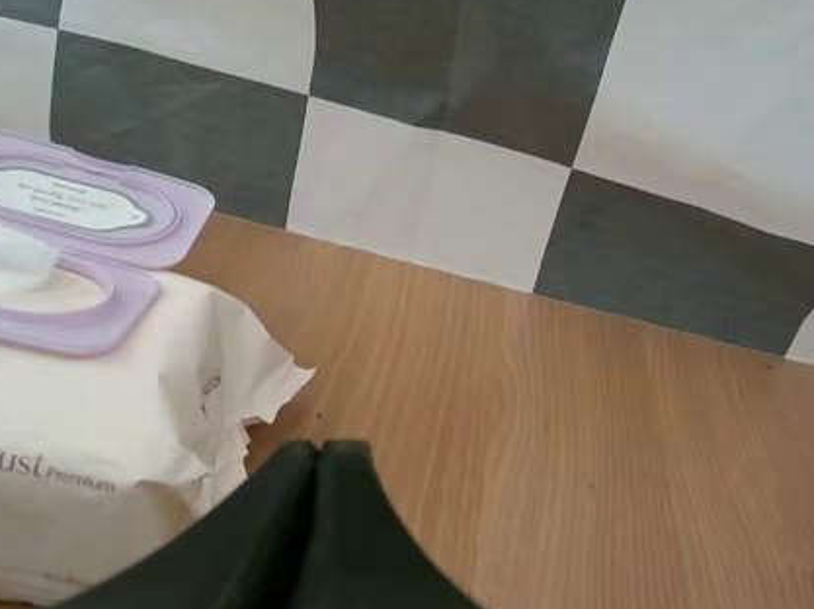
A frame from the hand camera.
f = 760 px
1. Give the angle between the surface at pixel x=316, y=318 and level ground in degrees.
0°
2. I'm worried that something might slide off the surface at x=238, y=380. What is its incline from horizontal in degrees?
57°
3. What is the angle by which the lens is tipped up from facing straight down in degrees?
57°
